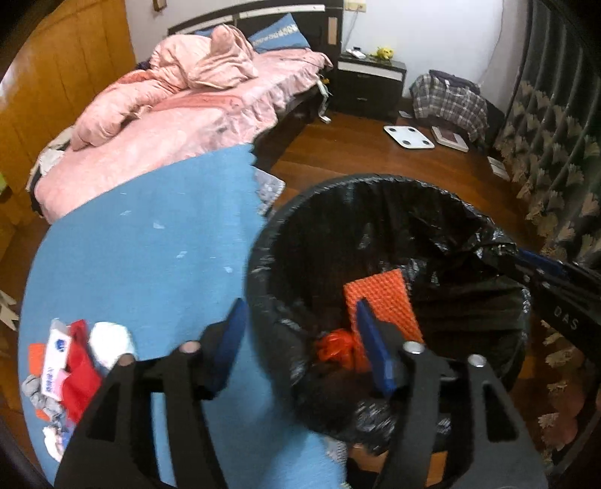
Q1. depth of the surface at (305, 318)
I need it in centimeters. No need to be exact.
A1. Roughly 21 centimeters.

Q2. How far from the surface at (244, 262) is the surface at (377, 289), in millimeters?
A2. The distance is about 200 millimeters.

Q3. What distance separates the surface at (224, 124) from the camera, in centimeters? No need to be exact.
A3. 72 centimeters or so.

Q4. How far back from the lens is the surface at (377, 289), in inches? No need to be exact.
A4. Approximately 13 inches.

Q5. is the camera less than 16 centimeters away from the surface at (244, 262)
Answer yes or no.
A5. no

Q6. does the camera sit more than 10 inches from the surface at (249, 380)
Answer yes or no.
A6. no

